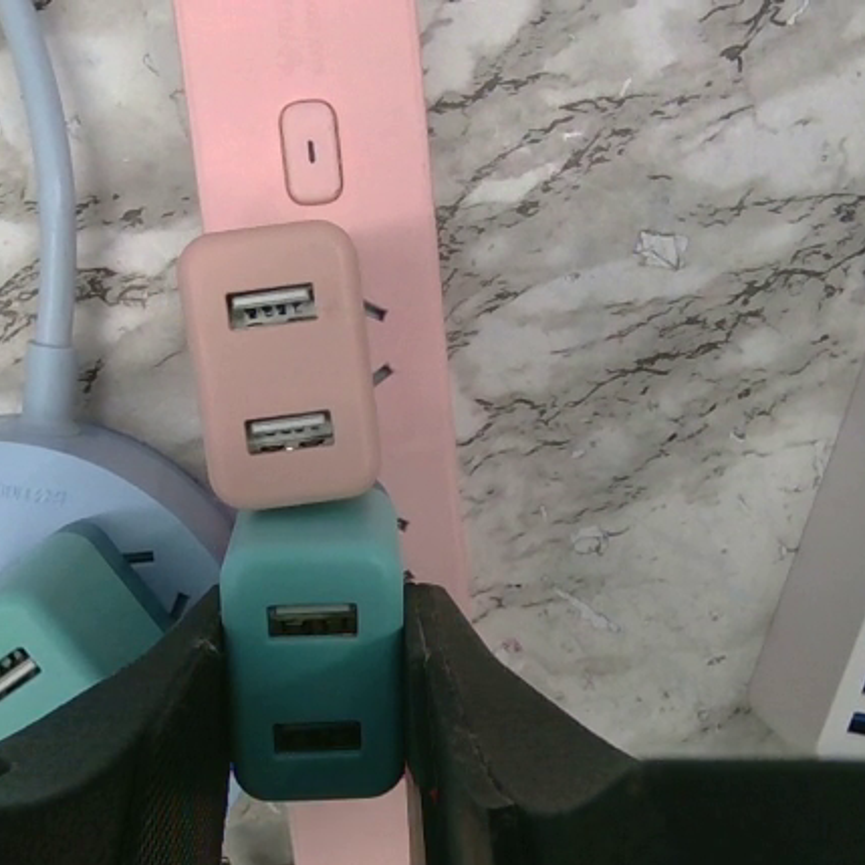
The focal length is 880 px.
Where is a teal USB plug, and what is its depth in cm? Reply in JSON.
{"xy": [313, 575], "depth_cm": 12.0}
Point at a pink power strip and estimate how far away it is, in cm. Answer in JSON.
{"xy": [303, 65], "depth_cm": 15.8}
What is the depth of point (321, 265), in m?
0.122
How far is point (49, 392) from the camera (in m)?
0.178
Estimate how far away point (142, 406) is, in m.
0.197
